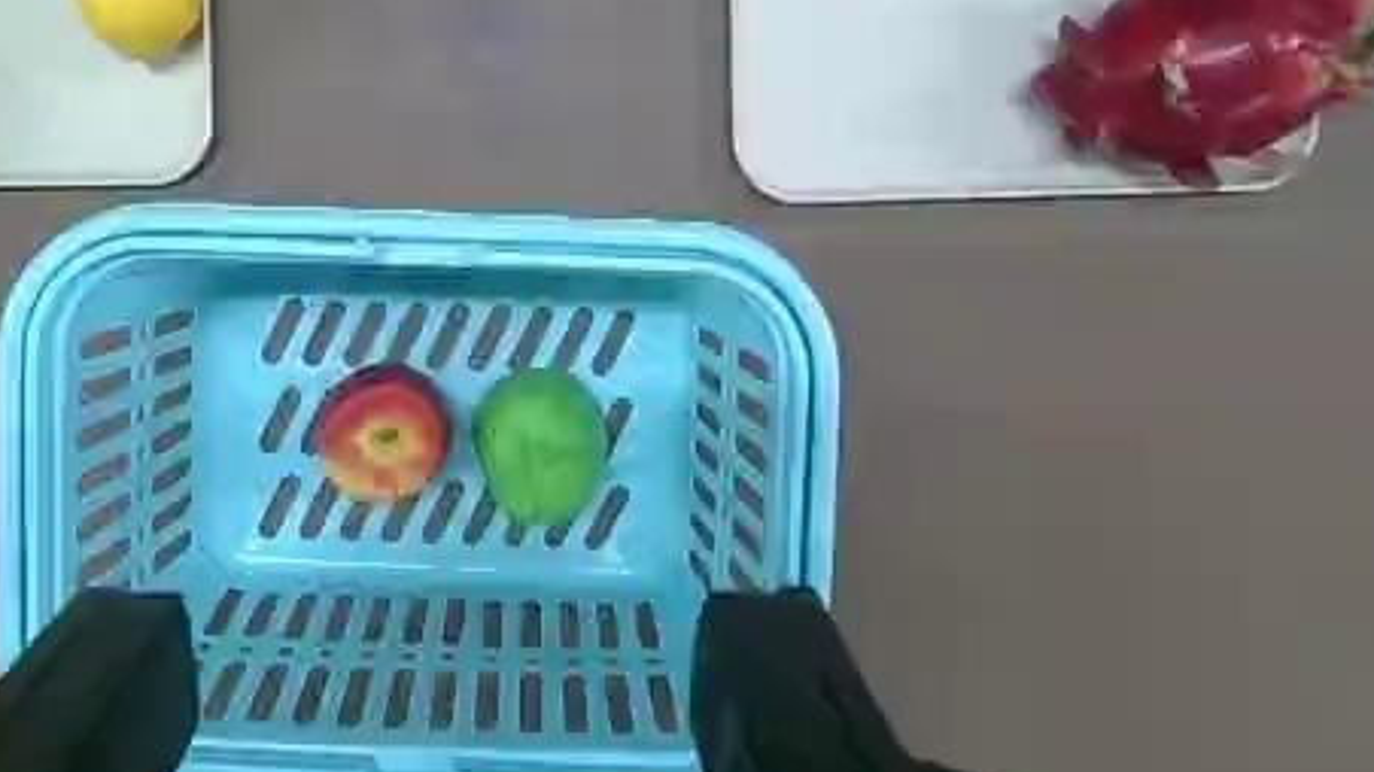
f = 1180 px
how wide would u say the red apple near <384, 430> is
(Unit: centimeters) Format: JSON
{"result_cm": 6.5}
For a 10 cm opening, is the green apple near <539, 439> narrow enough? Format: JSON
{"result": true}
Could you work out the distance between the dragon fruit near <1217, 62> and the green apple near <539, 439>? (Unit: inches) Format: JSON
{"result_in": 13.9}
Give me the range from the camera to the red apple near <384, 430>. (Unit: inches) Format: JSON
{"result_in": 22.2}
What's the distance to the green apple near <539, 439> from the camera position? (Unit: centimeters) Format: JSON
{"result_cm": 55.2}
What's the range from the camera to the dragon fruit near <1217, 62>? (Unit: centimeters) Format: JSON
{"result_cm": 52.6}
